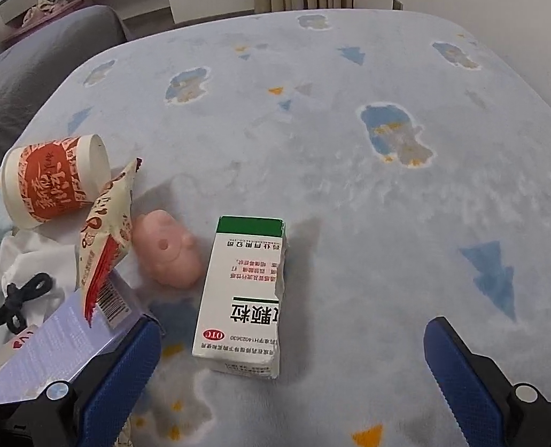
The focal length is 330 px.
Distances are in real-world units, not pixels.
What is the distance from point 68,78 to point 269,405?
58.6 cm

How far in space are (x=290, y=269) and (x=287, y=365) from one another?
57mm

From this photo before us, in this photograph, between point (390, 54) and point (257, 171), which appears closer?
point (257, 171)

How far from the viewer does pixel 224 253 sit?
0.545ft

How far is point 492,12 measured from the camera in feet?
1.55

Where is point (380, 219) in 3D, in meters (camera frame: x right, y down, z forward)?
(0.068, -0.003, 0.204)

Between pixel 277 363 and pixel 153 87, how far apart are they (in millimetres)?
344

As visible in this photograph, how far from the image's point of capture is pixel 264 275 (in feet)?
0.52

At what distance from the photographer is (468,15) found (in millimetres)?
560

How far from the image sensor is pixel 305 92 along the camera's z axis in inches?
11.98

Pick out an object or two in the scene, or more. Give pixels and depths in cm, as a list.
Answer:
- green-topped white carton (242,299): 15.1 cm
- pink toy (168,256): 17.5 cm

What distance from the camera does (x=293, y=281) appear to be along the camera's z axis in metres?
0.18

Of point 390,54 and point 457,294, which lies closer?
point 457,294

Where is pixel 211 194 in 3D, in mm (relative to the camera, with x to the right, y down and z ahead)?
(-46, -21, 233)

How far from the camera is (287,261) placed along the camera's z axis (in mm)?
193

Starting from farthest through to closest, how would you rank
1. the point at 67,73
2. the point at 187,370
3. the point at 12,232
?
the point at 67,73
the point at 12,232
the point at 187,370

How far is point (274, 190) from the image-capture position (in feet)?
0.75

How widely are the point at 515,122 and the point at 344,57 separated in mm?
207
